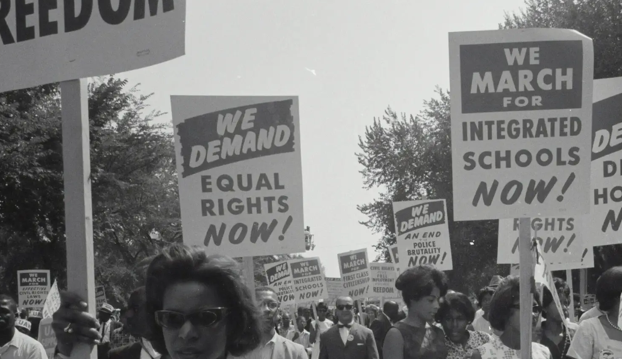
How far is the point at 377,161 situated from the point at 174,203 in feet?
33.9

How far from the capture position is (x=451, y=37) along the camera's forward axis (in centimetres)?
717

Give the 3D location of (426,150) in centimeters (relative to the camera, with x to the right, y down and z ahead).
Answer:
(522, -133, 4703)

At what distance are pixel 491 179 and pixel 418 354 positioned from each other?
133cm

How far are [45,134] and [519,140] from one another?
74.1 ft

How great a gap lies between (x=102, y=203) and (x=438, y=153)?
17286 mm

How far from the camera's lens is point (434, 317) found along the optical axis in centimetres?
762

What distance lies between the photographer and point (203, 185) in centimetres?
925

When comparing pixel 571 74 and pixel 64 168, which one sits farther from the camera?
pixel 571 74

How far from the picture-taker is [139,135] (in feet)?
132

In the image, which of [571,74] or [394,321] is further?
[394,321]

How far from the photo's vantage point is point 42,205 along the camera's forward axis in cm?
2688

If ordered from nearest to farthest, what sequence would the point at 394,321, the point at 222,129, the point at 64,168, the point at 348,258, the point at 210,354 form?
1. the point at 210,354
2. the point at 64,168
3. the point at 222,129
4. the point at 394,321
5. the point at 348,258

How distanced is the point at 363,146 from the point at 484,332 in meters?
45.3

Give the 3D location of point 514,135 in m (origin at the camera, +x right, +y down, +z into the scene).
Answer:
(1.39, -0.30, 7.09)

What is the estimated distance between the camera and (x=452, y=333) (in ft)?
25.7

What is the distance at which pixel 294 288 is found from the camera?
77.9 ft

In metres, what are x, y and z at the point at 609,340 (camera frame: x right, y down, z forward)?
(2.06, 1.11, 7.13)

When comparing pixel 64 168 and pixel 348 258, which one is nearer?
pixel 64 168

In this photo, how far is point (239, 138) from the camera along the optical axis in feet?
30.6

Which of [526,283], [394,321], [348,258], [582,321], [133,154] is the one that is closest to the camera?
[526,283]

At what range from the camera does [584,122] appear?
7.06 metres

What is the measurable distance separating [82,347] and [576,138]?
4.56 metres
